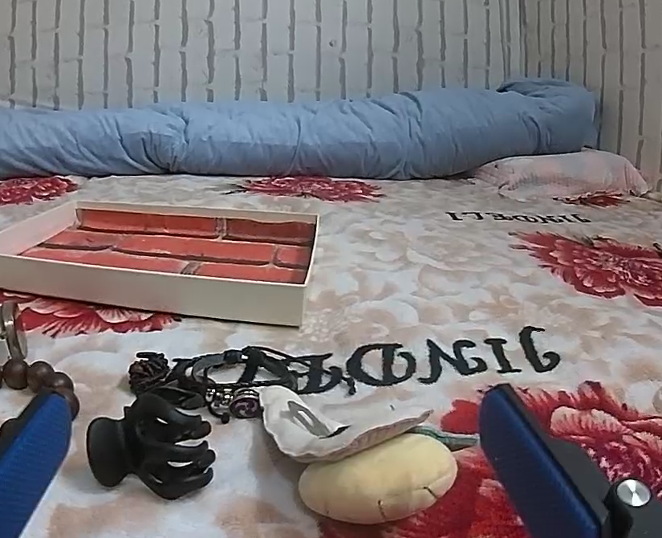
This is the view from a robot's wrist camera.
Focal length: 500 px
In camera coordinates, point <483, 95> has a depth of 1105 millimetres.
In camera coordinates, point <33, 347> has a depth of 309 millimetres.
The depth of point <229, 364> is 313 millimetres.
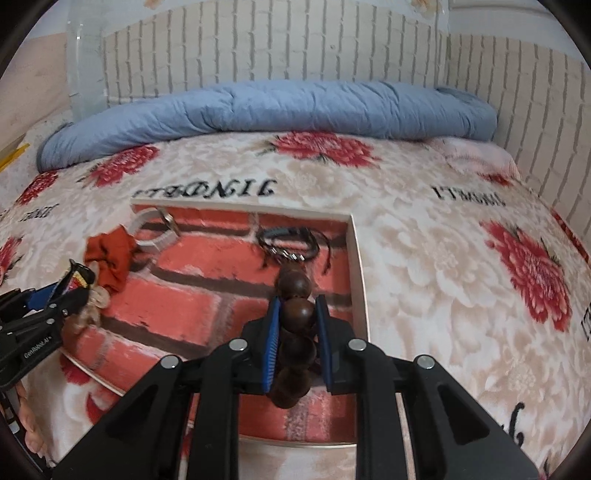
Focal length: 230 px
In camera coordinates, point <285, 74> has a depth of 840 millimetres.
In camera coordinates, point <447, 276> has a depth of 231 millimetres.
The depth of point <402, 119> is 589 millimetres.
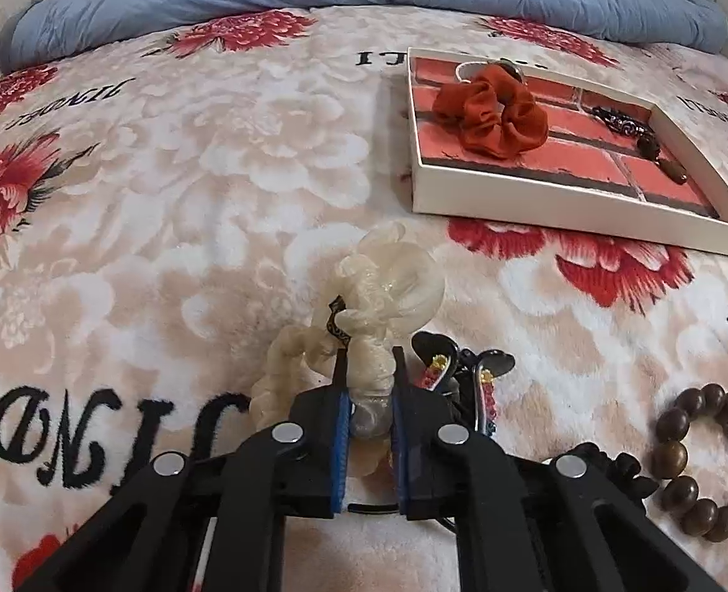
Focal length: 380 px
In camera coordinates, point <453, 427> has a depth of 79 millimetres.
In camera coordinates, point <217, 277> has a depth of 195 millimetres.
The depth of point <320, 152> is 269 millimetres.
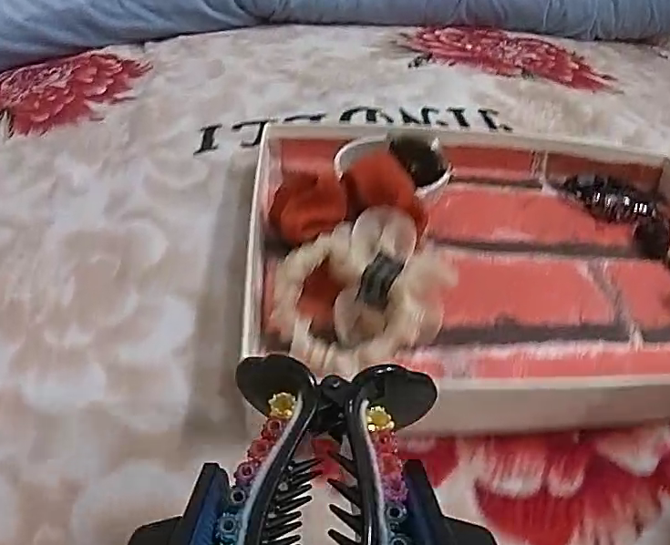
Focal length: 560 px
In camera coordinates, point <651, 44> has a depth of 859 millimetres.
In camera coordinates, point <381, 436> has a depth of 114 millimetres.
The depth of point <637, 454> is 223 millimetres.
